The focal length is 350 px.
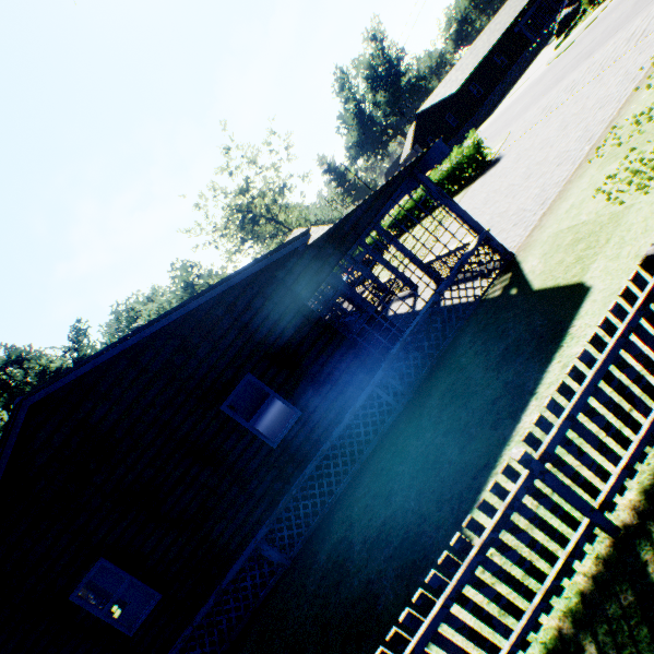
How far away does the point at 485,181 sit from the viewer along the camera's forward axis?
18.1 m

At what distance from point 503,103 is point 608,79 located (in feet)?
87.3

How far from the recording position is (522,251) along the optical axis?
9055 mm

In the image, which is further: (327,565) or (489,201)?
(489,201)

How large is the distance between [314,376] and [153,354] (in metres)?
3.66

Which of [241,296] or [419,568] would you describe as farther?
[241,296]

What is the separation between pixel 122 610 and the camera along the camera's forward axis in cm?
1013

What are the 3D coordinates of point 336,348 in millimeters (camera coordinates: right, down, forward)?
(233, 535, 8438)

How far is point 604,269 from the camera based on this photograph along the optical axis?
5978 mm

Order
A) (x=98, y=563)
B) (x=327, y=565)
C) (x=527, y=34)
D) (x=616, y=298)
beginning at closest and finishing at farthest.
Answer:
(x=616, y=298), (x=327, y=565), (x=98, y=563), (x=527, y=34)

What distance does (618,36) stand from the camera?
1528 cm

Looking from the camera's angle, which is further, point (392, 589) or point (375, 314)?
point (375, 314)

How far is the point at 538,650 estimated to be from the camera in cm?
317

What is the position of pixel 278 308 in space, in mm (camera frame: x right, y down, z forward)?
(-1136, -430, 8233)

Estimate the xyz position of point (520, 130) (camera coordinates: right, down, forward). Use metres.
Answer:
(10.51, -10.68, 19.23)

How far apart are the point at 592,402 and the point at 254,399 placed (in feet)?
83.0

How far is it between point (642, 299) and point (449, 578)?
394 cm

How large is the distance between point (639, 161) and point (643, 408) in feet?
21.5

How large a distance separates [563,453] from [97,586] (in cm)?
1294

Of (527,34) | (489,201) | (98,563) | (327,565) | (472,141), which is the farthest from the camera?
(527,34)

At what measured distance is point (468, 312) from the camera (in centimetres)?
910

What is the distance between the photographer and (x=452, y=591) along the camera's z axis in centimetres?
304

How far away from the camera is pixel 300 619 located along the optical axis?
21.0 feet
